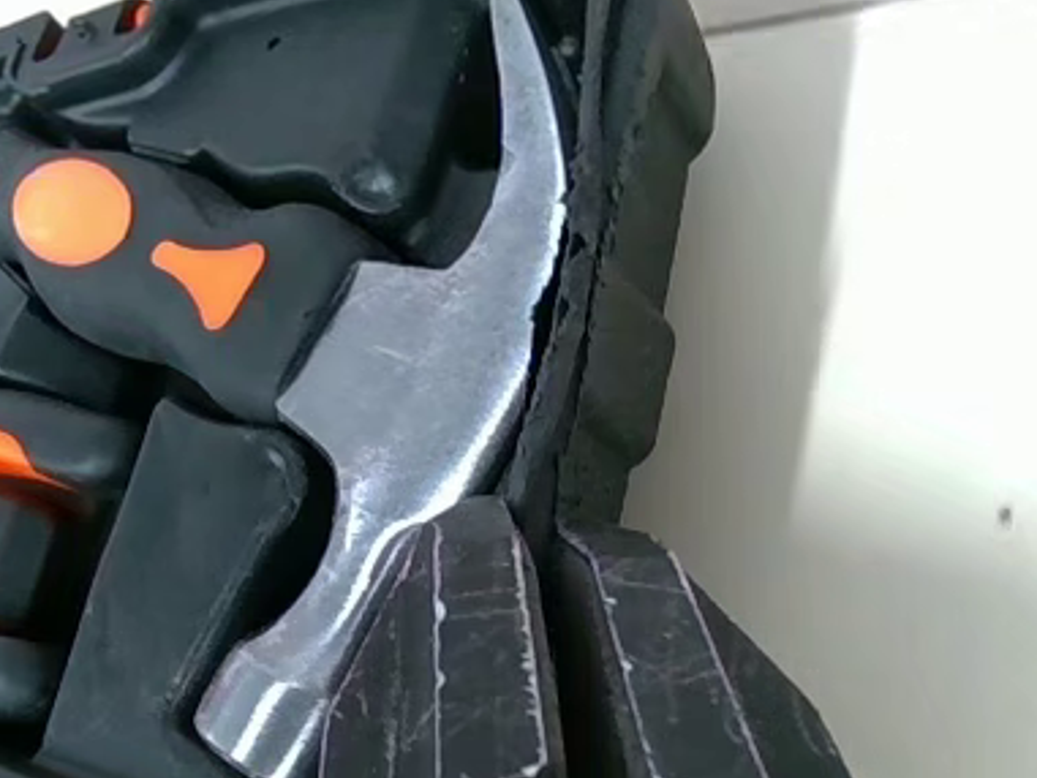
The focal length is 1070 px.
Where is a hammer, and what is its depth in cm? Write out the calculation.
Location: (393, 417)
Edge pixels: (219, 755), (551, 109)
Span in pixels = sqrt((551 - 219)^2 + (755 - 109)^2) = 726 px
Real span ≈ 8.2 cm
Distance from the camera = focal length * real span / span in pixels = 1070 * 8.2 / 726 = 12.1 cm
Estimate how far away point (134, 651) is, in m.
0.13
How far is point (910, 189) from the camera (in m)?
0.14
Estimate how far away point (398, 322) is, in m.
0.12
